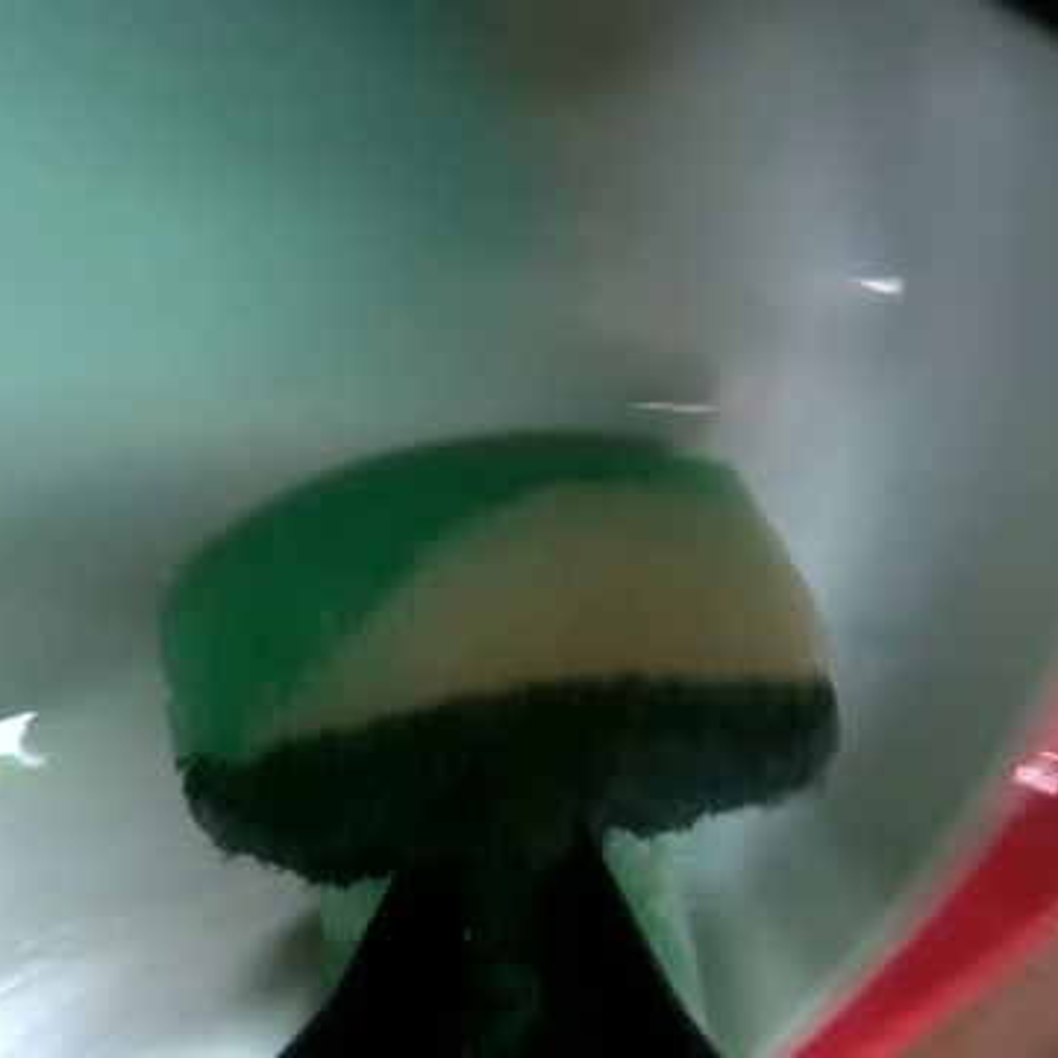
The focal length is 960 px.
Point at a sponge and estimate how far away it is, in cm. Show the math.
Pixel: (498, 656)
Edge pixels: (461, 873), (547, 435)
Size in pixels = sqrt((547 - 461)**2 + (873 - 435)**2) = 446 px
Actual size ~ 3.9 cm
Depth = focal length * actual size / size in pixels = 960 * 3.9 / 446 = 8.4 cm
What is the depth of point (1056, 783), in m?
0.170
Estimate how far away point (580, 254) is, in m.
0.079
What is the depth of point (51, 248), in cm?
6.3
